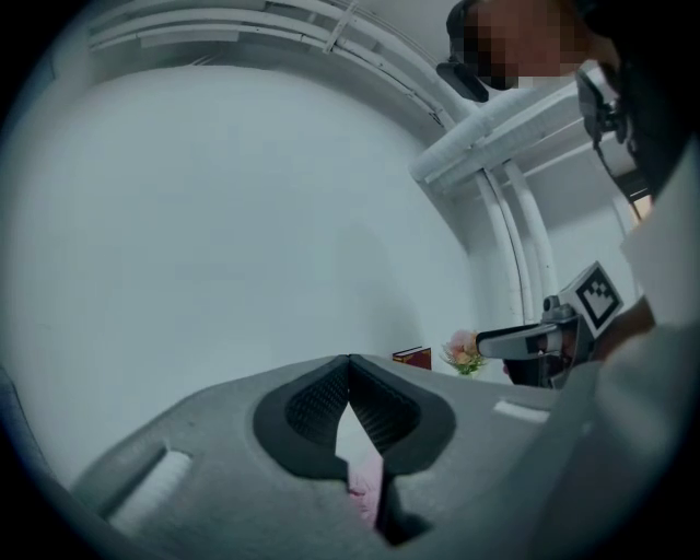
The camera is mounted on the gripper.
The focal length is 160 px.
Input: Tell me which of the point at (220, 220) and the point at (410, 338) is more distant from the lens.
Output: As for the point at (220, 220) and the point at (410, 338), the farther away is the point at (410, 338).
Input: Checking: how far is the point at (279, 351) from my camera right now?
Output: The point at (279, 351) is at a depth of 39.9 centimeters.
Input: Let me know the depth of the point at (465, 371).
Output: The picture puts the point at (465, 371) at a depth of 40.9 centimeters.
Input: Which one is more in the foreground, the point at (311, 299) or the point at (364, 291)?
Output: Of the point at (311, 299) and the point at (364, 291), the shallower in depth is the point at (311, 299).
Input: Looking at this photo, what's the depth of the point at (311, 245)?
Output: The camera sees the point at (311, 245) at a depth of 50.0 centimeters.
Input: What is the true 3D distance from the point at (364, 291) to the point at (311, 245)?
Output: The straight-line distance between the point at (364, 291) and the point at (311, 245) is 23.4 centimeters.
